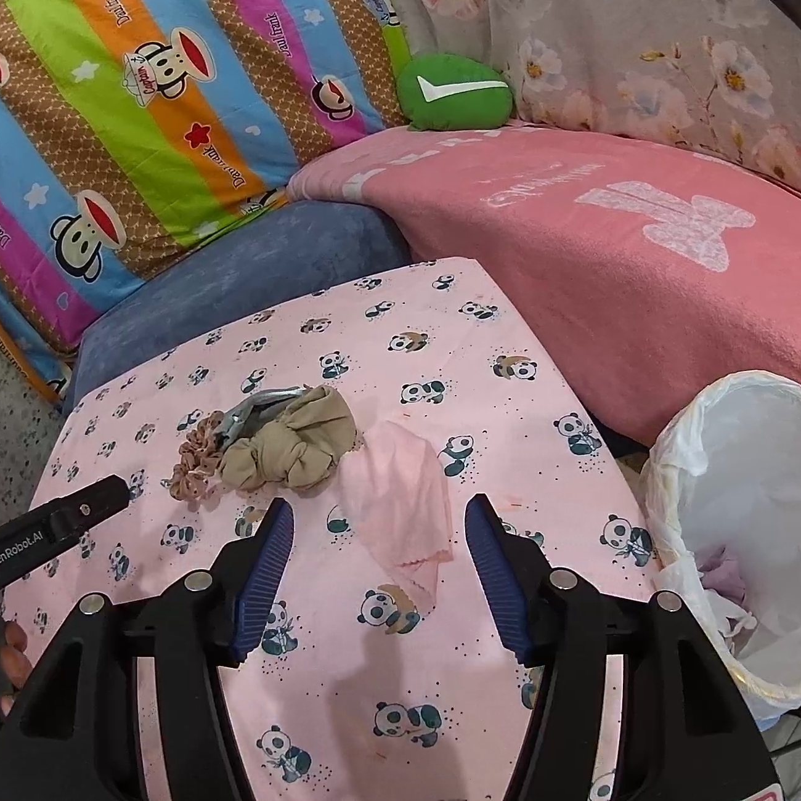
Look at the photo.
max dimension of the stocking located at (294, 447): 9.2 centimetres.
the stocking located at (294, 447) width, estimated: 5.5 centimetres.
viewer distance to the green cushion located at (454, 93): 79.8 centimetres.
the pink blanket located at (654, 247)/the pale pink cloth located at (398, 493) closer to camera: The pale pink cloth.
